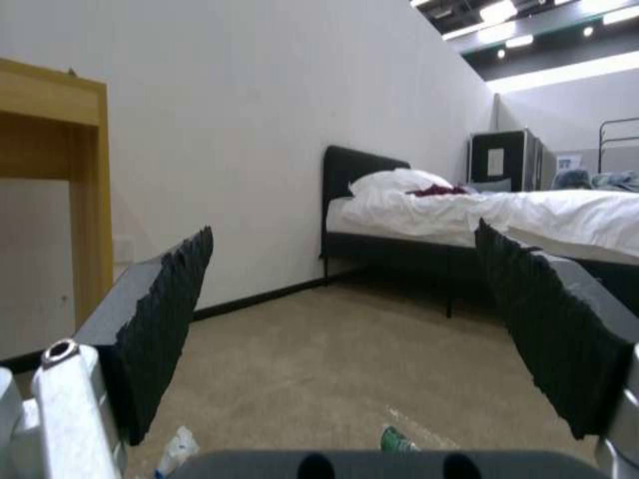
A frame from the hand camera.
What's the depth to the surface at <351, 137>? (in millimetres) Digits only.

2796

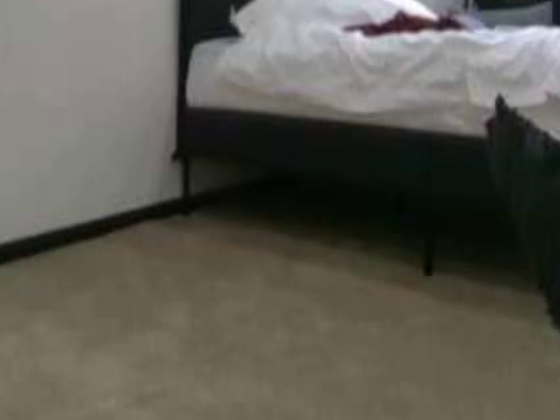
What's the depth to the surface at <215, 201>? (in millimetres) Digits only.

2768

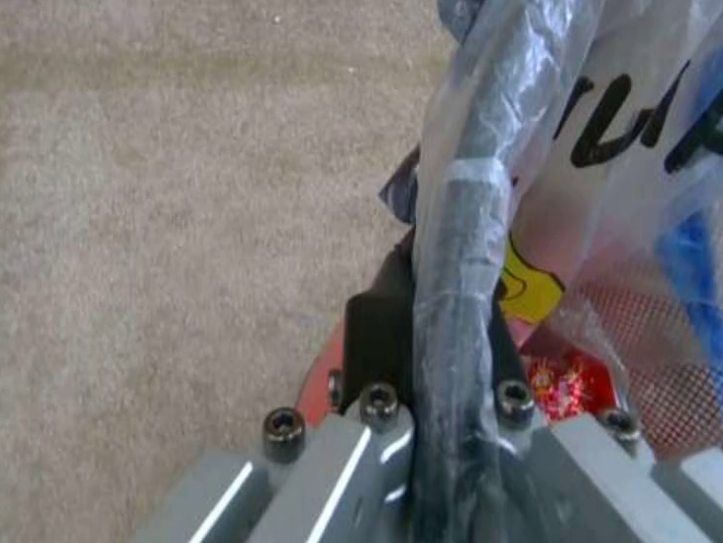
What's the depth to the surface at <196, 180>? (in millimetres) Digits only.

507

